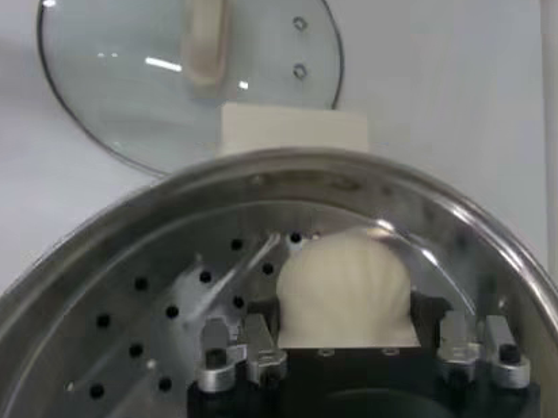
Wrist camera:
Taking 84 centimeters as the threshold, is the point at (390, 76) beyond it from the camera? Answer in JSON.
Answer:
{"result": false}
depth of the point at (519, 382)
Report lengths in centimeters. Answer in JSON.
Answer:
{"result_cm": 14.2}
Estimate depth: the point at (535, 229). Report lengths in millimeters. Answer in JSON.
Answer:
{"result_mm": 482}
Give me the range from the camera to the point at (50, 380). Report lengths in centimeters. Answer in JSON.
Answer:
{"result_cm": 22.7}
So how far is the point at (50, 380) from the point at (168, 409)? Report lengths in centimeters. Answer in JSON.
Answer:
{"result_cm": 5.8}
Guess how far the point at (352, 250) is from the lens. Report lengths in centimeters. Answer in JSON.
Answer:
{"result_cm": 23.0}
